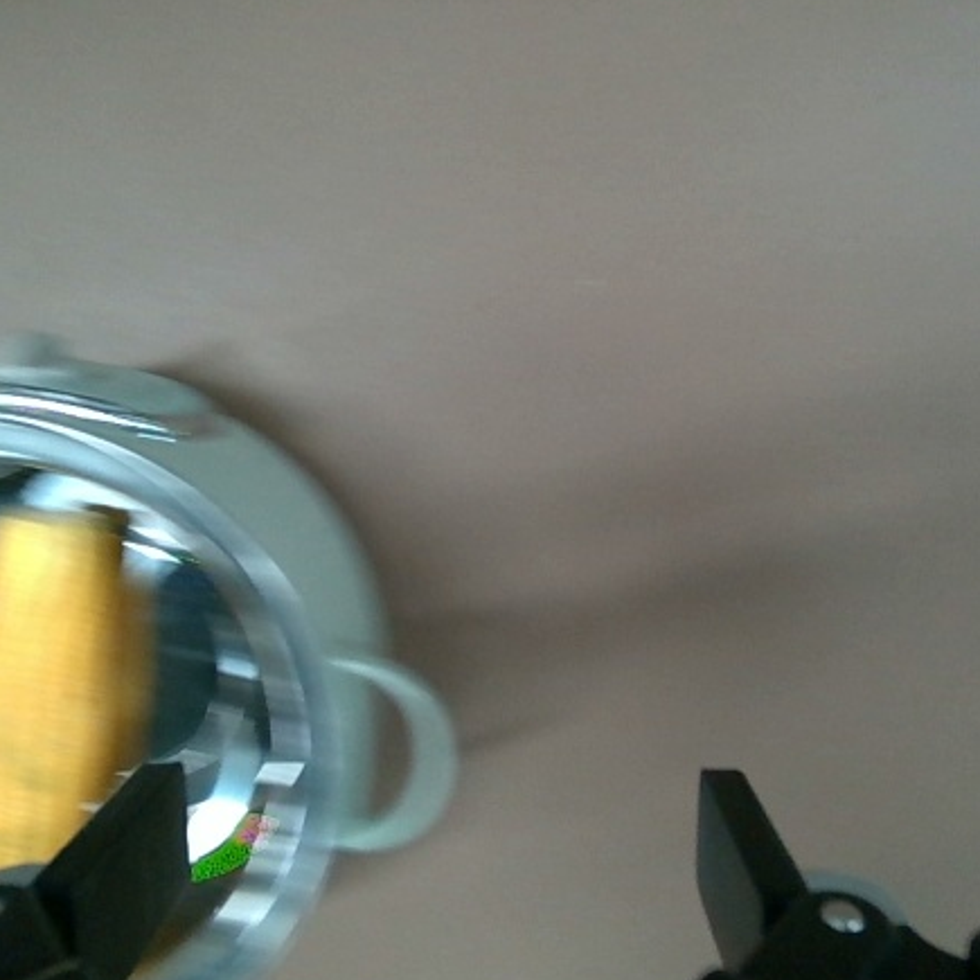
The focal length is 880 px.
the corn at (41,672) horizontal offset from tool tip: left 6.4 inches
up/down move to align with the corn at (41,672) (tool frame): down 1.4 inches
